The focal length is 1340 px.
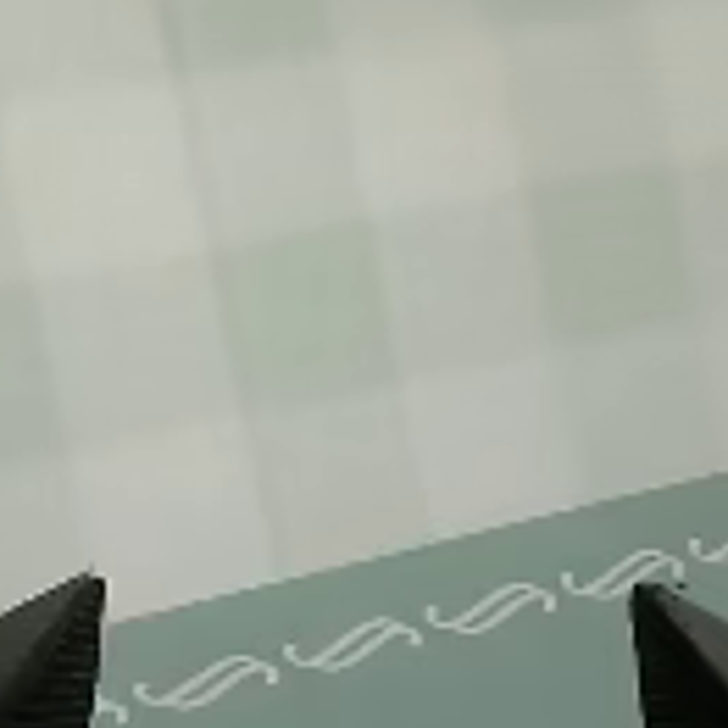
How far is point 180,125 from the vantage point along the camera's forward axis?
30.9 centimetres

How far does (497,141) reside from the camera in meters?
0.327

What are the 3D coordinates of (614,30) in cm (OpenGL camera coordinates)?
(6.2, 8.3, -33.6)

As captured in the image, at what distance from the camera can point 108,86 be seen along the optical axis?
30.6cm

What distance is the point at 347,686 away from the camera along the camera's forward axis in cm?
31.1

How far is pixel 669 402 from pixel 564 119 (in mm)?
75

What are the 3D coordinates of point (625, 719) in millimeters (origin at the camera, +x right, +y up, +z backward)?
(65, -88, -327)

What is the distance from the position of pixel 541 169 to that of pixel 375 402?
0.234 ft

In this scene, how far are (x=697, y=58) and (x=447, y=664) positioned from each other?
0.165m

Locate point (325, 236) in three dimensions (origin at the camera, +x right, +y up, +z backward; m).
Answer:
(-0.009, 0.030, -0.316)

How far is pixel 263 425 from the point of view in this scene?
0.310 meters

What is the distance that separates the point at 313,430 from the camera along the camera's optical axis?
31.3 centimetres

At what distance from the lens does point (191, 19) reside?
1.021 feet

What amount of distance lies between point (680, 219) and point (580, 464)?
0.067 m

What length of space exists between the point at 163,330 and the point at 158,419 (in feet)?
0.067

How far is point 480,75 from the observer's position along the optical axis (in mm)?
327

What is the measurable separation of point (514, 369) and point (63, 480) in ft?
0.360

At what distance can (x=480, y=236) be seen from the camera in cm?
32.5
